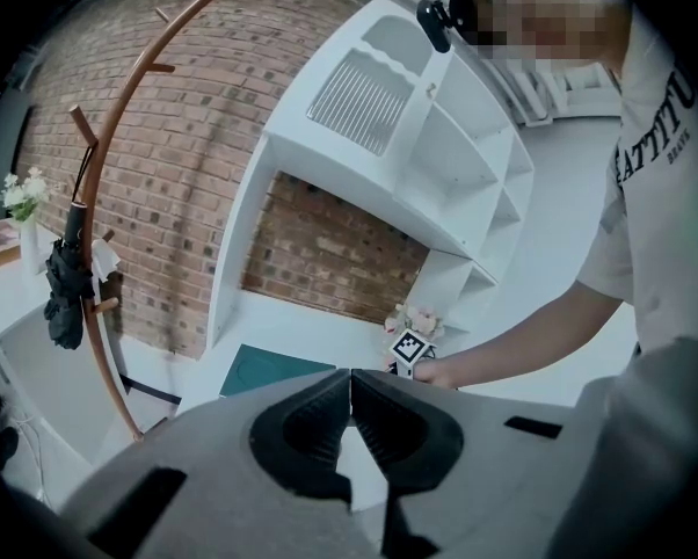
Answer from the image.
<question>Hey, which is nearer the camera, the spot at (275, 249) or the spot at (389, 212)?
1: the spot at (389, 212) 2: the spot at (275, 249)</question>
<answer>1</answer>
<question>Find the distance between the spot at (412, 140) and the camera.
1: 2.8 inches 2: 6.1 inches 3: 13.1 inches 4: 28.4 inches</question>
<answer>3</answer>
<question>For my depth test, please say which of the spot at (351, 150) and the spot at (389, 239) is the farther object.
1: the spot at (351, 150) 2: the spot at (389, 239)</question>
<answer>2</answer>
<question>How far into the scene is the spot at (440, 229), counting from the camera?
1: 17.9 inches 2: 30.0 inches 3: 10.7 inches</question>
<answer>1</answer>
